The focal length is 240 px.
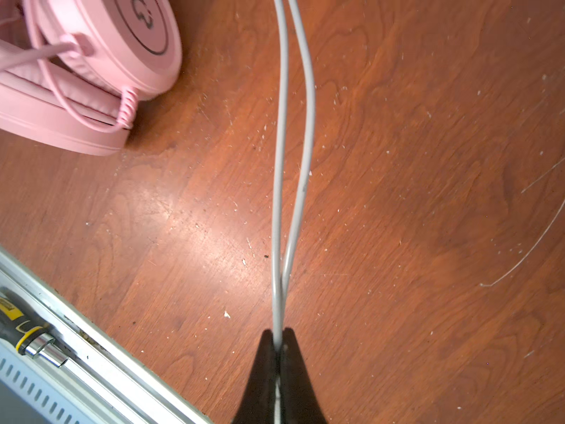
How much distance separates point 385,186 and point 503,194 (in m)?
0.10

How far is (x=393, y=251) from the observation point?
0.22 meters

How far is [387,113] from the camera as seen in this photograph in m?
0.21

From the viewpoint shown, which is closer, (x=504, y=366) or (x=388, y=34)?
(x=388, y=34)

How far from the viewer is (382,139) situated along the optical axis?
8.25 inches

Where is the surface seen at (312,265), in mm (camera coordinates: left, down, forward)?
(-28, 48, 230)

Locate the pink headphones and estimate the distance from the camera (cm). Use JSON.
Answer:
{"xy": [62, 73], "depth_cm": 14.5}

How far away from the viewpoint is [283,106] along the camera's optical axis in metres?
0.21

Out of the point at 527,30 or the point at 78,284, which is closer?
the point at 527,30

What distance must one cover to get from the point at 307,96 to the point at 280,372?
0.20 m

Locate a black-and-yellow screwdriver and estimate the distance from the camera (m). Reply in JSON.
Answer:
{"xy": [7, 322], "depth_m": 0.250}

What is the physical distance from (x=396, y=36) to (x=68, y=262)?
0.39 meters

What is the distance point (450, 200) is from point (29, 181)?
424mm

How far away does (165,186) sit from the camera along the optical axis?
9.27 inches

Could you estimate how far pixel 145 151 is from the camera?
233mm

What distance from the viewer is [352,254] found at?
224mm

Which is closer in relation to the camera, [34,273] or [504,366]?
[504,366]

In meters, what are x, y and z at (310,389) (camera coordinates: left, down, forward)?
(-0.008, 0.045, 0.066)

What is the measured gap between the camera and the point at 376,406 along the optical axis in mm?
240
